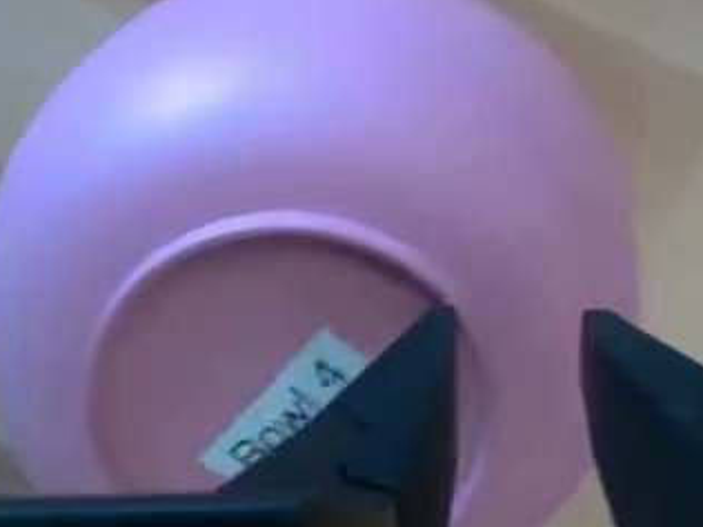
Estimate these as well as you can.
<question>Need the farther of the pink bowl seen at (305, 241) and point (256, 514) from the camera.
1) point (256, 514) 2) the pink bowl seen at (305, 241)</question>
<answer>2) the pink bowl seen at (305, 241)</answer>
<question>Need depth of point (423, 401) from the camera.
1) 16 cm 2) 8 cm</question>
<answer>2) 8 cm</answer>
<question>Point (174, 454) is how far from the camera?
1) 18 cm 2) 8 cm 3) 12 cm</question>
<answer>3) 12 cm</answer>
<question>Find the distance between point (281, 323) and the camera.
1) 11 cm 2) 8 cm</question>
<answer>1) 11 cm</answer>
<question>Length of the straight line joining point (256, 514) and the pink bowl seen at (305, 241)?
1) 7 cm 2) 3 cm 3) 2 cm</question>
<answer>1) 7 cm</answer>
